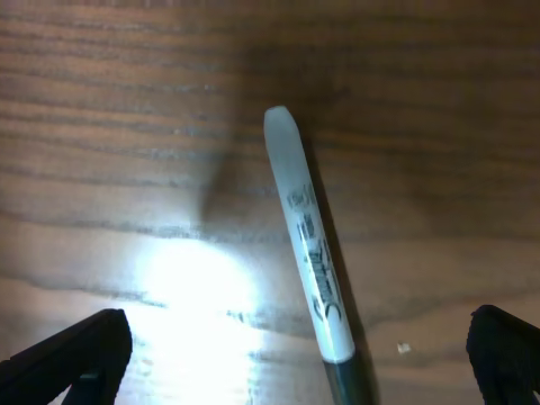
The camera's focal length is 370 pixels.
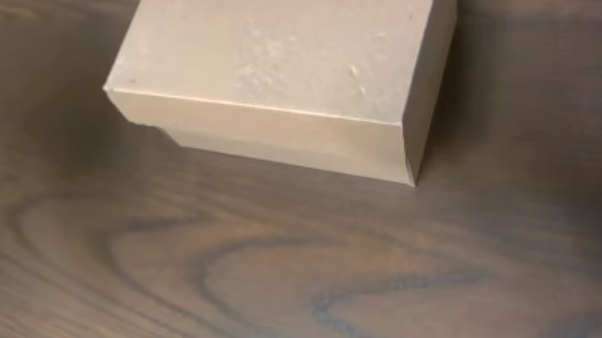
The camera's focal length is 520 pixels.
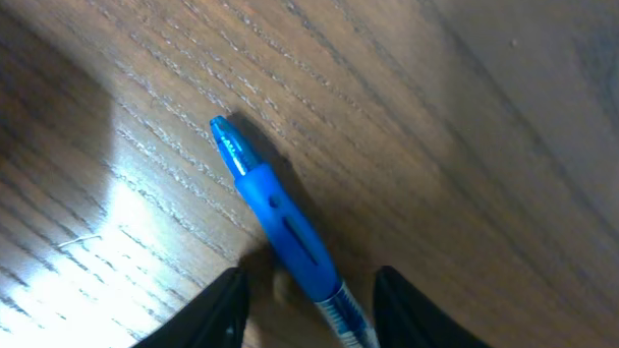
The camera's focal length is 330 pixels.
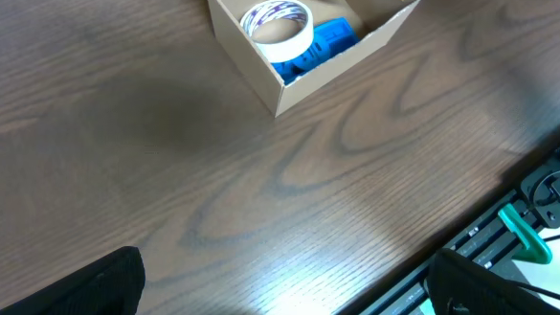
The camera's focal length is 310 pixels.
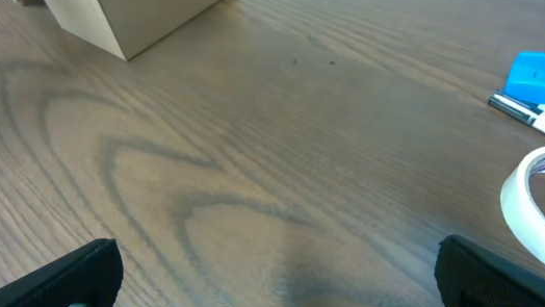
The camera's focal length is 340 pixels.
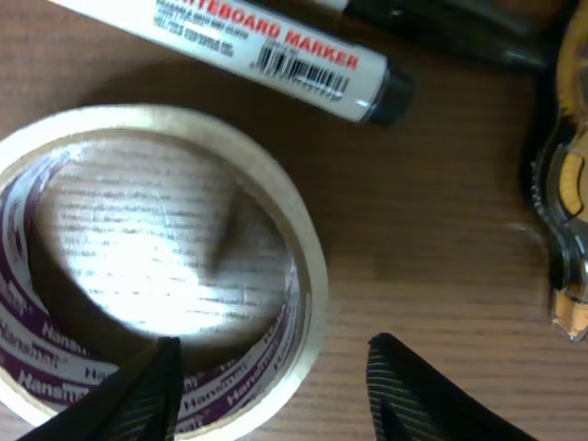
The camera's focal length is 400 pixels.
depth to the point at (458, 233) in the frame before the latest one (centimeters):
22.3
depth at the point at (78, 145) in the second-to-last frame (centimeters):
29.2
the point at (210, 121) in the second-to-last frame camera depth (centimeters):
30.0
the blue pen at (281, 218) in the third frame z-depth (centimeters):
8.8
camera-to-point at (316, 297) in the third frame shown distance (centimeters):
9.1
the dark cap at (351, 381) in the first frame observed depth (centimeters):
13.3
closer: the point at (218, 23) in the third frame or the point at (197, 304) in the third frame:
point at (197, 304) in the third frame
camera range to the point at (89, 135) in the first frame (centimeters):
12.6
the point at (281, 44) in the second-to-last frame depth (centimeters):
36.6
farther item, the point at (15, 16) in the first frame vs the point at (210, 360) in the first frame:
point at (210, 360) in the first frame
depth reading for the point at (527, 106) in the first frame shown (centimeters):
10.7
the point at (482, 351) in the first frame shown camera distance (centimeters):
8.4
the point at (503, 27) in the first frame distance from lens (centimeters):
10.3
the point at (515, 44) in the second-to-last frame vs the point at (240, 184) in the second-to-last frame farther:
point at (515, 44) in the second-to-last frame
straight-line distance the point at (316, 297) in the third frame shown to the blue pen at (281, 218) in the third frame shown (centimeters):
2.4
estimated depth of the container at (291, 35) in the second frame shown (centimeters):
30.7
